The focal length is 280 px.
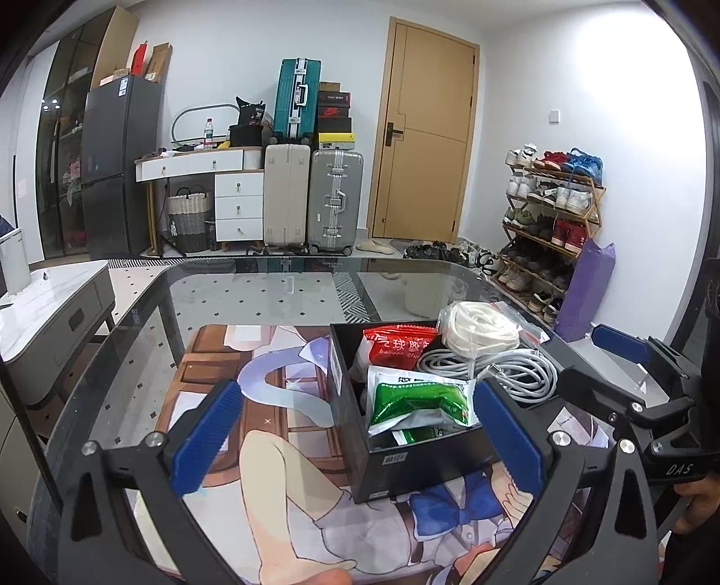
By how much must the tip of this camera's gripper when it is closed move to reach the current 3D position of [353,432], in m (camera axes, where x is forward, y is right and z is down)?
(0.006, -0.002, 0.036)

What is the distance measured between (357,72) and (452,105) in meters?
0.822

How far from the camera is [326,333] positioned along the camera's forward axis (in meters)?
0.301

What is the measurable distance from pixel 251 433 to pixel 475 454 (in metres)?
0.153

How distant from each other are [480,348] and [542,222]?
1.536 m

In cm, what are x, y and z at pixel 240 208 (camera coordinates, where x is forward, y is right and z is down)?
(151.8, -71.7, -55.8)

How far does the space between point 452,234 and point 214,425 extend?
8.314 feet

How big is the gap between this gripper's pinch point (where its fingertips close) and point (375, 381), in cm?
5.0

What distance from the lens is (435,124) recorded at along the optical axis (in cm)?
184.2

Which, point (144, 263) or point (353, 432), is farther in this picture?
point (144, 263)

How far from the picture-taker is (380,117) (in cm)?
175.0

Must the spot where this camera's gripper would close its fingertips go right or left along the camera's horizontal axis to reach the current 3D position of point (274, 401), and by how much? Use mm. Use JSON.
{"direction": "left", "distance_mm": 67}

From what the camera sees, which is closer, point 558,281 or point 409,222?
point 558,281

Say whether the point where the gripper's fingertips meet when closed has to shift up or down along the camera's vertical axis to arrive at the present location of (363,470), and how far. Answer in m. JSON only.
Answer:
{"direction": "down", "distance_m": 0.049}

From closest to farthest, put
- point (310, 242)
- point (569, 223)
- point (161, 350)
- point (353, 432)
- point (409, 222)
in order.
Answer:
point (353, 432) → point (161, 350) → point (569, 223) → point (310, 242) → point (409, 222)

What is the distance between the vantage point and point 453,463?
13.6 centimetres

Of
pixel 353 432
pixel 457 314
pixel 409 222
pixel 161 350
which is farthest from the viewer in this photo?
pixel 409 222

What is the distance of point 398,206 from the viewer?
2130 mm

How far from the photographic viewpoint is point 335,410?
0.184 metres

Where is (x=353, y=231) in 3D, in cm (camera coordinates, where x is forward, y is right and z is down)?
(171.9, -2.6, -43.0)

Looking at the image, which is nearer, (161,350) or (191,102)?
(161,350)

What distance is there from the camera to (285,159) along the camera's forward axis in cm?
143.1

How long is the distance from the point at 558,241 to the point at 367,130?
1514 millimetres

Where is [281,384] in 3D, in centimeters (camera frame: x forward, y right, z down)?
(22.3, -6.6, 7.3)

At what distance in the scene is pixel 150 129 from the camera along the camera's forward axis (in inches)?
49.49

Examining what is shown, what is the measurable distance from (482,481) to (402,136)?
2.212 metres

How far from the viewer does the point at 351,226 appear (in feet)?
5.568
